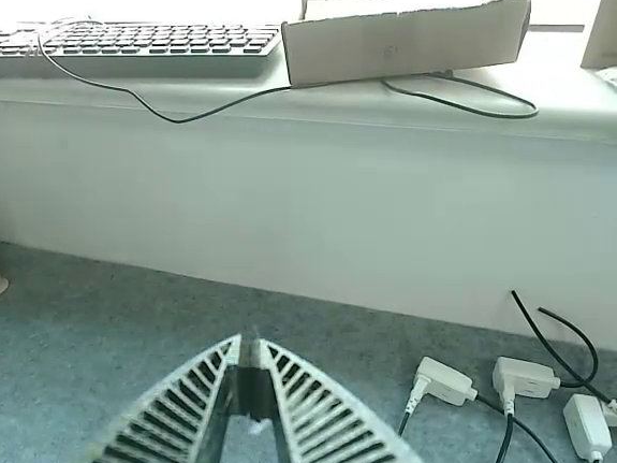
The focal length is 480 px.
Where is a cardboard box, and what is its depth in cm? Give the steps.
Position in the image: (408, 35)
Endpoints: (284, 42), (529, 19)
Apparent size = √((529 - 284)² + (42 - 19)²) = 246 px
Real size ≈ 18.2 cm
Depth = focal length × real size / apparent size = 480 × 18.2 / 246 = 35.5 cm
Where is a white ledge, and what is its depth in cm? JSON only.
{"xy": [253, 114], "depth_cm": 42.0}
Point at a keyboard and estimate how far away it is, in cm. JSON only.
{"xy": [114, 40], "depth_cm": 46.4}
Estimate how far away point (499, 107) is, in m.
0.351
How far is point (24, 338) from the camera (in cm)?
58.0
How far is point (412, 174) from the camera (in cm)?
43.7
